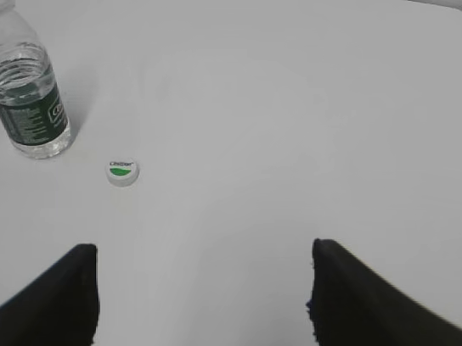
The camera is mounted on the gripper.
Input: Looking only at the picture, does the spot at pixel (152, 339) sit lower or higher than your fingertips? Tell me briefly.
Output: In the picture, the spot at pixel (152, 339) appears lower than the fingertips.
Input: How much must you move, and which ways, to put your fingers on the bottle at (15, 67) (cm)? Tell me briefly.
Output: 15.2 cm left, 2.1 cm up and 26.0 cm forward.
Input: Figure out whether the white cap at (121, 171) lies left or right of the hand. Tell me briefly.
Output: I'd say left.
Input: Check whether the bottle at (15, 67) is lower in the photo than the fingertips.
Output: No.
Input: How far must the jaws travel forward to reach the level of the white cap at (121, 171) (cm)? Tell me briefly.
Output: Still 28.3 cm.
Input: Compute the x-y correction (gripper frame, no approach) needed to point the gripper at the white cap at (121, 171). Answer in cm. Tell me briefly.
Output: The gripper should go 8.0 cm left and 8.2 cm down.
